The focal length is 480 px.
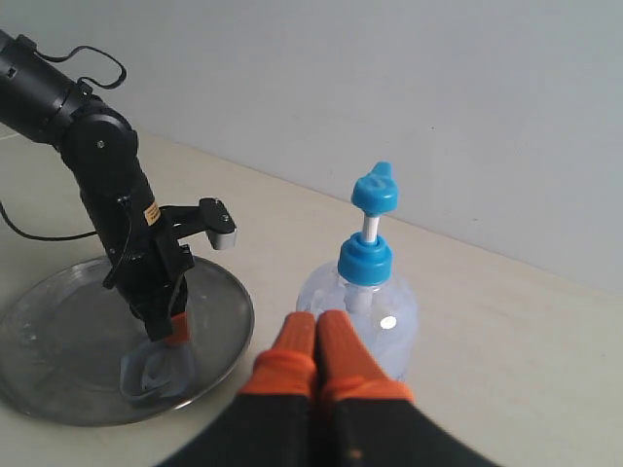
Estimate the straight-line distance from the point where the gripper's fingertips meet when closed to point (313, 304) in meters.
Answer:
0.210

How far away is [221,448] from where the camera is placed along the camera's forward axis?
0.065 metres

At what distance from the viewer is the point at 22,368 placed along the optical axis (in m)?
0.479

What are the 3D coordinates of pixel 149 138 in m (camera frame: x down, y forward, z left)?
(-0.161, 1.016, 0.339)

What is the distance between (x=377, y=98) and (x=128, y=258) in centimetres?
46.7

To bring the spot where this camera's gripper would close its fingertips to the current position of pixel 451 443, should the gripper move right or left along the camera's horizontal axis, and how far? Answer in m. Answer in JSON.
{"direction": "right", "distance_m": 0.018}

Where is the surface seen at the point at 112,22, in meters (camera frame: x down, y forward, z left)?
(-0.383, 0.965, 0.394)

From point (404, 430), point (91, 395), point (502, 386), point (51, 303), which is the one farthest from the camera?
point (51, 303)

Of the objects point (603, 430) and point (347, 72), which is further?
point (347, 72)

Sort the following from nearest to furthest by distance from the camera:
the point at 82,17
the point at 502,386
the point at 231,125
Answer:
the point at 502,386 → the point at 231,125 → the point at 82,17

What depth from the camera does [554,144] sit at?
626 millimetres

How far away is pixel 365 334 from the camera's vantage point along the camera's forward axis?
0.316 metres

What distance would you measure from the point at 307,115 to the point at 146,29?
0.375 metres

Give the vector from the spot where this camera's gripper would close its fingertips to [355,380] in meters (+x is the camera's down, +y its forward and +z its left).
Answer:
(-0.005, -0.036, -0.006)

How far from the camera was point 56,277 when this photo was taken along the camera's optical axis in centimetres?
57.9

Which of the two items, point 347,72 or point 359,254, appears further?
point 347,72

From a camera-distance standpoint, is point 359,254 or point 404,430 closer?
point 404,430

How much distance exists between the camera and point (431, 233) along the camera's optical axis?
0.774 meters

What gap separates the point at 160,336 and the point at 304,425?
1.359ft

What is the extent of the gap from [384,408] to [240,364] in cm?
45.9

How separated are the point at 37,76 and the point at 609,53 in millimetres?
581

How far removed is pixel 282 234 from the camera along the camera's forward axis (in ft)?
2.412

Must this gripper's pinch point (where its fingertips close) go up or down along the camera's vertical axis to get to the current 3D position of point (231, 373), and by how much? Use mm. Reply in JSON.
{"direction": "down", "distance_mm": 130}

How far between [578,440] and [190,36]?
826mm

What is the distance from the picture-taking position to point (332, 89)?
0.766m

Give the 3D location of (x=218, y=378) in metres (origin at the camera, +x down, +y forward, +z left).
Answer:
(0.161, 0.473, 0.090)

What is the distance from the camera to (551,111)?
0.612 m
